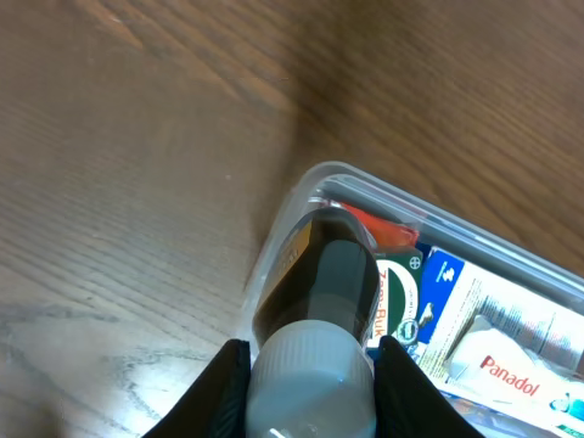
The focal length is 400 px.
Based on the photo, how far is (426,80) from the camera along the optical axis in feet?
1.012

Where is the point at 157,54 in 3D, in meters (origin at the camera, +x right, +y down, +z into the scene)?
(-0.093, -0.114, 0.274)

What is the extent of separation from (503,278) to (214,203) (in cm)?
23.1

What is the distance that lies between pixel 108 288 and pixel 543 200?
360 millimetres

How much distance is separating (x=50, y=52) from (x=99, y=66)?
3.1 cm

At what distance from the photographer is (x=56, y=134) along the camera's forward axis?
0.879 ft

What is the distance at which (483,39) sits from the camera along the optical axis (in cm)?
31.3

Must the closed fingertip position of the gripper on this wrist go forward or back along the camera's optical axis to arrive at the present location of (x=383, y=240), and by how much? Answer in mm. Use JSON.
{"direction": "forward", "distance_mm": 178}

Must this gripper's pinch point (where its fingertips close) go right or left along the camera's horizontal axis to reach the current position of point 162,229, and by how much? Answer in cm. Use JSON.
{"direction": "left", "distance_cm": 9.4}

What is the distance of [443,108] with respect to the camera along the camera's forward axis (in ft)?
1.029

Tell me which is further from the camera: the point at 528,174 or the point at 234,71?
the point at 528,174

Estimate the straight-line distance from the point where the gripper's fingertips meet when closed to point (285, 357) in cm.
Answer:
2.0

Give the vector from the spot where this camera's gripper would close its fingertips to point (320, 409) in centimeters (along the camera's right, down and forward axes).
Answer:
(0.4, 0.1, -2.4)

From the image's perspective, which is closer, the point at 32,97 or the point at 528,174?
the point at 32,97

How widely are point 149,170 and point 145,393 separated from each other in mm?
165

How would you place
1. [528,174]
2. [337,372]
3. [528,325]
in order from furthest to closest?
[528,174] > [528,325] > [337,372]

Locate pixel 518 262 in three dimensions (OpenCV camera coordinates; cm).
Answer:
(19.9, 3.8, 33.9)

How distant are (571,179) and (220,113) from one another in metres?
0.306

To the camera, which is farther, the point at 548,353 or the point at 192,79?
the point at 548,353

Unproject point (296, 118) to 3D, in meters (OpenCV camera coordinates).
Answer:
(0.003, -0.075, 0.295)

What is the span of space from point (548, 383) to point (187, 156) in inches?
12.26

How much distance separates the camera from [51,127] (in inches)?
10.51

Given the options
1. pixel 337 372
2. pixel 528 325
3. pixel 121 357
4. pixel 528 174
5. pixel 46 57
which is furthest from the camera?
pixel 528 174

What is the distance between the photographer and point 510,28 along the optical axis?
316 millimetres

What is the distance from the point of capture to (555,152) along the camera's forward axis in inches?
13.20

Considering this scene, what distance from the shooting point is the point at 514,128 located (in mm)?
326

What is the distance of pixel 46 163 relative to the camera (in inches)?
10.59
